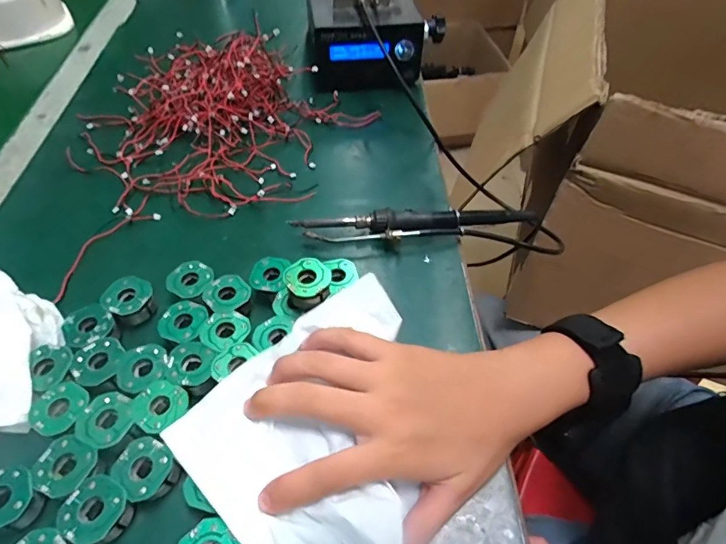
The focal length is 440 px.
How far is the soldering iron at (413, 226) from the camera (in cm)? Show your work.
Edge pixels: (301, 231), (531, 213)
Physical size across the view ≈ 19.5 cm
Size in the image = sqrt((531 - 301)^2 + (231 - 213)^2) = 231 px
Distance = focal length * physical size / size in the image = 440 * 19.5 / 231 = 37.1 cm
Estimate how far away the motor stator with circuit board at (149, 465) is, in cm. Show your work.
Edge pixels: (127, 445), (165, 495)
Physical size across the view ≈ 3.6 cm
Size in the image = sqrt((165 - 127)^2 + (495 - 445)^2) = 63 px
Distance = focal length * physical size / size in the image = 440 * 3.6 / 63 = 25.1 cm
